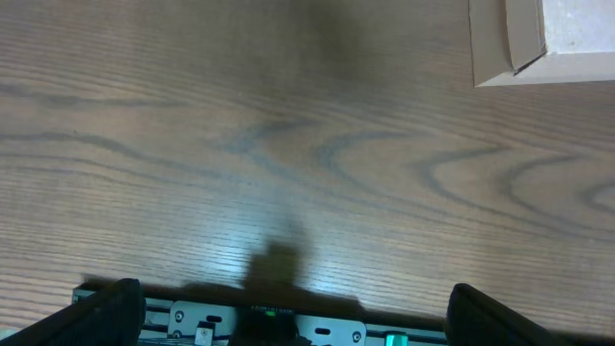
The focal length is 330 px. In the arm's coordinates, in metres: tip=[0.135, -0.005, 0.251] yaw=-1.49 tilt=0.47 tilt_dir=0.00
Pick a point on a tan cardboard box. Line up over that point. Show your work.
Tan cardboard box: at (541, 39)
Going straight down, the gripper lands at: (282, 217)
Gap right in the image ≈ 0.209 m
Gap up in the image ≈ 0.154 m
Image right, in the arm's axes = (cos(yaw), sin(yaw)) = (cos(-1.49), sin(-1.49)) = (0.081, -0.997)
Image up, in the arm's axes = (-sin(yaw), cos(yaw)) = (0.997, 0.081)
Move = gap right × image right + gap up × image up = 0.209 × (0.081, -0.997) + 0.154 × (0.997, 0.081) = (0.170, -0.196) m
Target = tip + move = (0.135, -0.005) + (0.170, -0.196) = (0.305, -0.201) m
Distance to move = √(0.170² + (-0.196)²) = 0.259 m
Lined up to begin with (within 0.02 m)? 0.259 ≥ 0.02, so no
